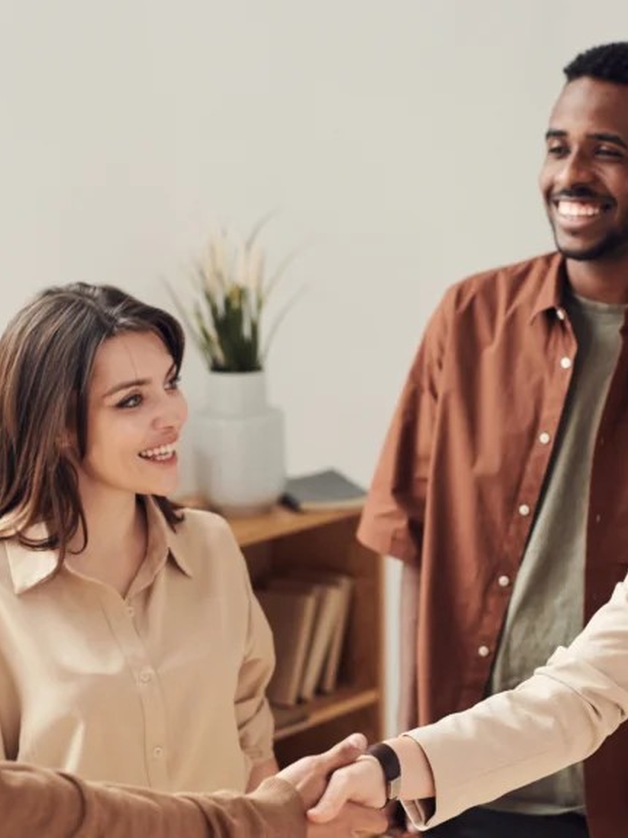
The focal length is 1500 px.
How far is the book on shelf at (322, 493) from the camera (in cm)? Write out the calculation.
Endpoints: (280, 497), (366, 491)
Actual size ≈ 21.3 cm
Size in pixels = sqrt((366 - 280)^2 + (497 - 491)^2) = 86 px
Depth = focal length * actual size / size in pixels = 1500 * 21.3 / 86 = 371.5 cm
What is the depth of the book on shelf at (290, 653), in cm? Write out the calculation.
Endpoints: (278, 585), (293, 706)
Actual size ≈ 28.8 cm
Size in pixels = sqrt((293 - 278)^2 + (706 - 585)^2) = 122 px
Depth = focal length * actual size / size in pixels = 1500 * 28.8 / 122 = 354.1 cm
